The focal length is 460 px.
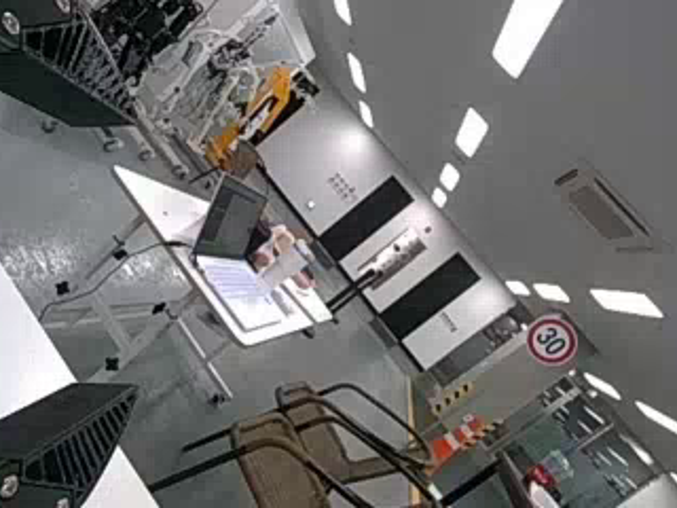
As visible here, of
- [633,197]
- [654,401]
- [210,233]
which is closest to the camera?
[210,233]

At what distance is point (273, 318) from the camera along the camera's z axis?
1.390 meters

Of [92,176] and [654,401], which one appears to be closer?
[92,176]

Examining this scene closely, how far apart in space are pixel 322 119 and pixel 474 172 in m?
3.541

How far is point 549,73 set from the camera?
331.4cm

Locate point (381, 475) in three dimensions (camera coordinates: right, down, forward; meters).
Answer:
(0.153, 0.797, 1.667)

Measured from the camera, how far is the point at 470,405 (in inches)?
306.66

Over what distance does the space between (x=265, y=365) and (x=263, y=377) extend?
0.189 meters

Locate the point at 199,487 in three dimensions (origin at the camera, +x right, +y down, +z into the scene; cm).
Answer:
(-52.4, 88.4, 169.5)

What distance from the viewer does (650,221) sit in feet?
11.800

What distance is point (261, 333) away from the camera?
1.220 m

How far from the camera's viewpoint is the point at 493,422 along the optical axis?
25.219ft

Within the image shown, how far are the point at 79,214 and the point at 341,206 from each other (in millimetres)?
6866

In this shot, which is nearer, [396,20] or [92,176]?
[92,176]

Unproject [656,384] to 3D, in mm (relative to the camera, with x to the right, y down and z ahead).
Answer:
(4091, 1681, 6200)

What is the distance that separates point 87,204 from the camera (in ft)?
8.314

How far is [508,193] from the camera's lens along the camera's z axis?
19.155 ft

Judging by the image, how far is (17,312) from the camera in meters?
0.457

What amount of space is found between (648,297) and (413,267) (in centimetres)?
510.7

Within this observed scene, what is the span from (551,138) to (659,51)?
157.2cm

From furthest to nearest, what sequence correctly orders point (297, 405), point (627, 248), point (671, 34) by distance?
point (627, 248) > point (671, 34) > point (297, 405)

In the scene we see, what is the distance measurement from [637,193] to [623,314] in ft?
8.241

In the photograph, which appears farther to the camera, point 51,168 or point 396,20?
point 396,20
